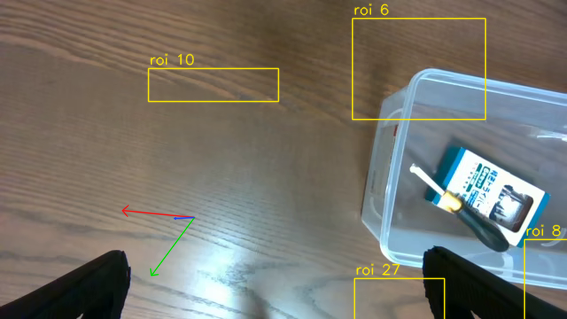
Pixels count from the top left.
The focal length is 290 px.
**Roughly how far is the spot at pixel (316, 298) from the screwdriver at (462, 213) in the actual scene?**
209 mm.

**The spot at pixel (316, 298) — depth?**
365 mm.

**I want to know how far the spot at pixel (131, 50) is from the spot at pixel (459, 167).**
417 mm.

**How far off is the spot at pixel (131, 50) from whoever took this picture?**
337 mm.

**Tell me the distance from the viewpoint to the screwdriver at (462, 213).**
348 mm.

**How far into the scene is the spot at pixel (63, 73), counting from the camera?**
333 mm.

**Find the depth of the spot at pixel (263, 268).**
358 mm.

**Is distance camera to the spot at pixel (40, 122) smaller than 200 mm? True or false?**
False.

